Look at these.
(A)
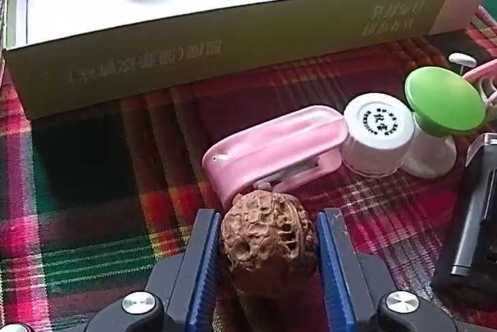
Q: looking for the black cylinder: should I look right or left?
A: right
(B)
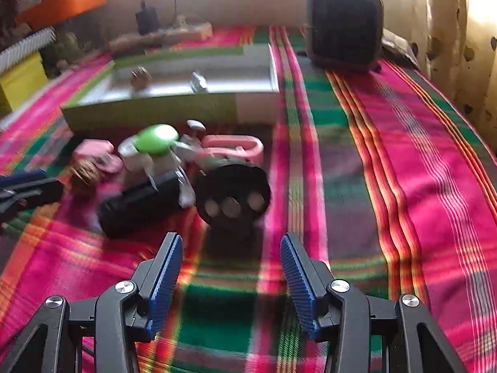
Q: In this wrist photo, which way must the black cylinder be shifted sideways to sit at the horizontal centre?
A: right
